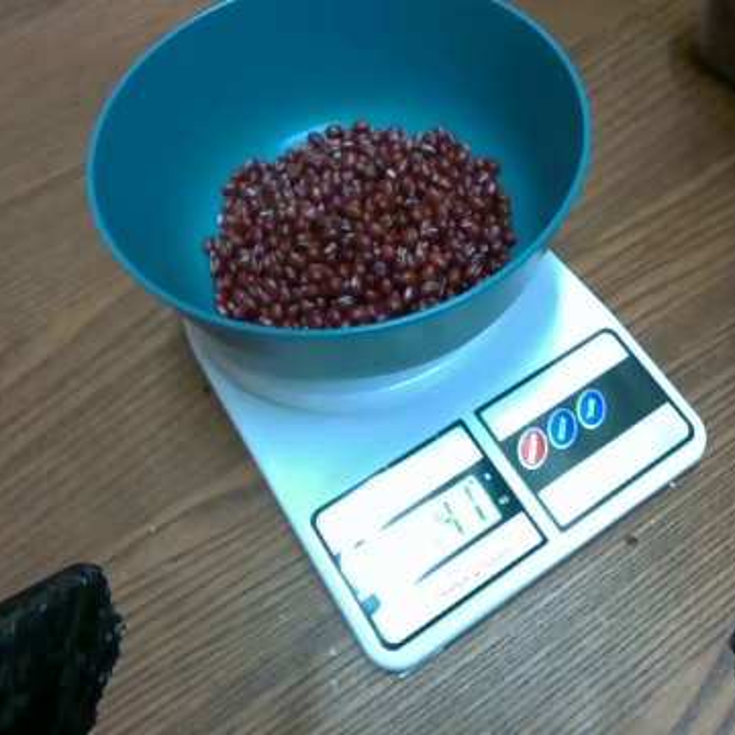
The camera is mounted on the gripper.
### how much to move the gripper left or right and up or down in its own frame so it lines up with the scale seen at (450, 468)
right: 0.1 inches, then down: 2.8 inches

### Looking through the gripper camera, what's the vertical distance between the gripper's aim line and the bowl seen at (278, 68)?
up: 2.5 inches

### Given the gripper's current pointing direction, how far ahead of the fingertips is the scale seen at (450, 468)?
about 5.4 inches

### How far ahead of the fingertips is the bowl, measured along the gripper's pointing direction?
about 9.2 inches

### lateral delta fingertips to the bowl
left: 2.7 inches

